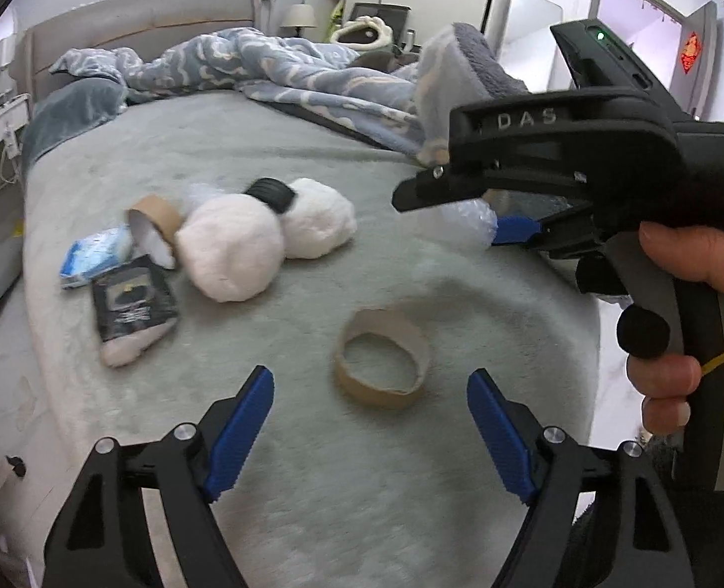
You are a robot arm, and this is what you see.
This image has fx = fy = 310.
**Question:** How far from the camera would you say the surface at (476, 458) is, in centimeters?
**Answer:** About 12.6cm

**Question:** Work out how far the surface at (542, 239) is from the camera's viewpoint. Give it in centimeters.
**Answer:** About 16.2cm

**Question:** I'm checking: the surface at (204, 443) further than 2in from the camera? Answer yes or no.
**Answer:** Yes

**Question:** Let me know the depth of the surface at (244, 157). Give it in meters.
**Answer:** About 0.332m

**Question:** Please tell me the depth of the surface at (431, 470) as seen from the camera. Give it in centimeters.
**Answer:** About 12.1cm

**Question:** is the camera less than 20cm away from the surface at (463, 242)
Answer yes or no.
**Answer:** Yes

